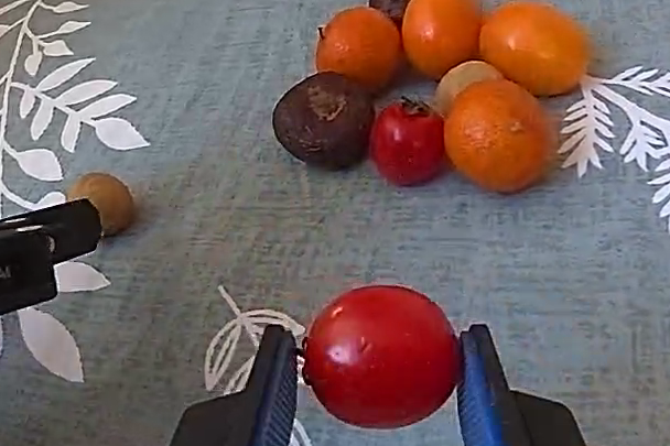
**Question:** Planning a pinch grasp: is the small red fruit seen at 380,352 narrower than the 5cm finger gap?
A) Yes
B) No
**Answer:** A) Yes

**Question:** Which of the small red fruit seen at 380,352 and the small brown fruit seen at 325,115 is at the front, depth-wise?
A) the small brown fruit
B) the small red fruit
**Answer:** B) the small red fruit

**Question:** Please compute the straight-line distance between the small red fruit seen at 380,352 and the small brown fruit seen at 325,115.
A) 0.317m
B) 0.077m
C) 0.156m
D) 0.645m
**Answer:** C) 0.156m

